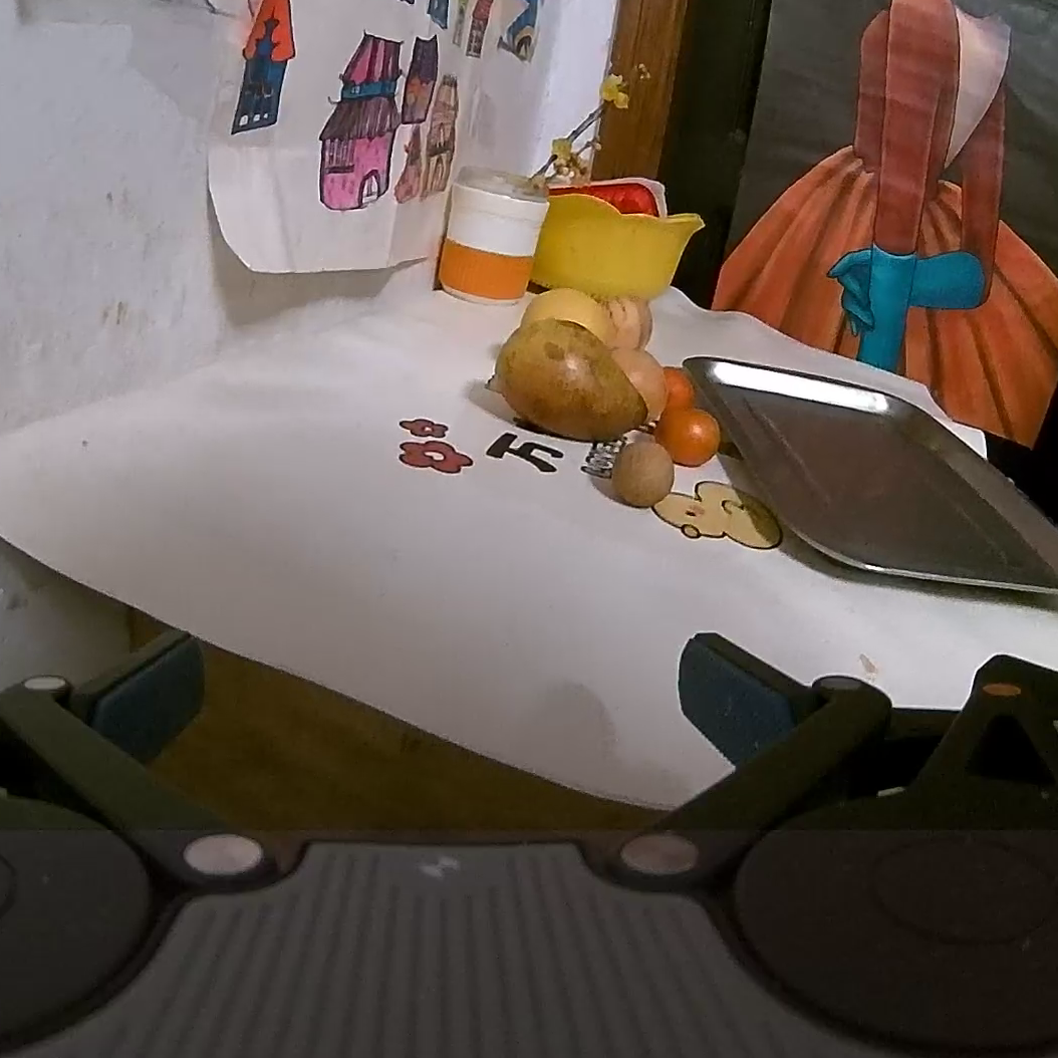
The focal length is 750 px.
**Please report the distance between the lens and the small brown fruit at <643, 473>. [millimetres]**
294

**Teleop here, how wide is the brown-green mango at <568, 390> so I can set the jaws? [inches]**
2.1

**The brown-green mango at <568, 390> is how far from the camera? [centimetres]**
34.0

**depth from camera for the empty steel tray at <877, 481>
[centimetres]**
38.5

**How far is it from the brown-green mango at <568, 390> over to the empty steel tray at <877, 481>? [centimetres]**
20.9

